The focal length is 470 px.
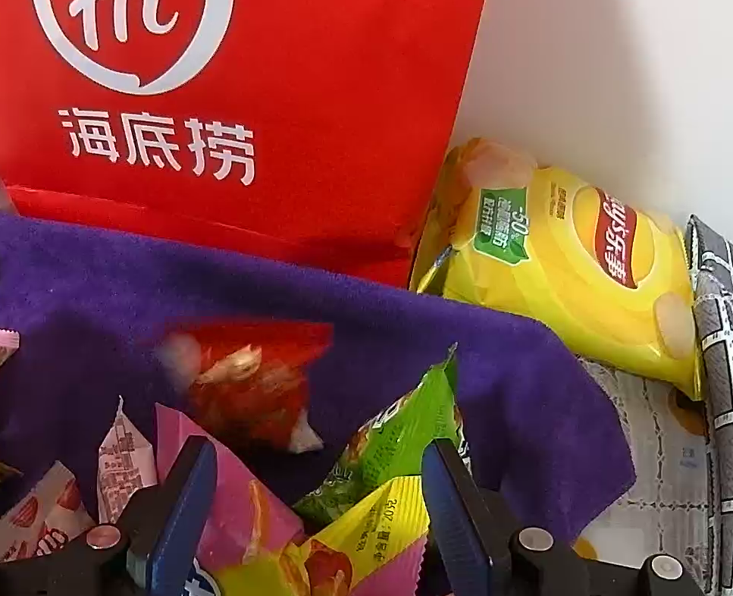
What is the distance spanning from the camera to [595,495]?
172mm

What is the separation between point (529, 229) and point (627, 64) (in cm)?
12.8

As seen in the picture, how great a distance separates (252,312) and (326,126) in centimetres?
10.2

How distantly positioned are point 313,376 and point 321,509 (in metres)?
0.07

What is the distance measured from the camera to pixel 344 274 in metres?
0.20

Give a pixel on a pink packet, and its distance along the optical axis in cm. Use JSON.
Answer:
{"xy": [233, 496], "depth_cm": 11.4}

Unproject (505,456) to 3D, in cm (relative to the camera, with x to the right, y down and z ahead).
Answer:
(6.0, 6.5, 18.2)

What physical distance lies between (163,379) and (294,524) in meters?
0.11

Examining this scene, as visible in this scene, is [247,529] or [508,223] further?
[508,223]

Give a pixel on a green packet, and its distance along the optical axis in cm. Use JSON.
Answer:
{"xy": [386, 426], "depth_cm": 15.2}

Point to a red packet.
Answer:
[249, 381]

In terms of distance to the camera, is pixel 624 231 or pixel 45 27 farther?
pixel 624 231

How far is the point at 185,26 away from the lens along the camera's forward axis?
12.2 cm

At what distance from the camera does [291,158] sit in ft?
0.52

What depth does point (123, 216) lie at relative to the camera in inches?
7.85

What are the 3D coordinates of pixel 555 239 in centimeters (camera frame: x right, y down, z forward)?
(9.5, -3.0, 22.0)

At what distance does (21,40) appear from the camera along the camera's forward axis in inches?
4.92

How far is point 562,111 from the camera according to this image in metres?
0.25

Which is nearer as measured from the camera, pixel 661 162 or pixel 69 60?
pixel 69 60

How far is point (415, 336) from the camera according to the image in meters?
0.20
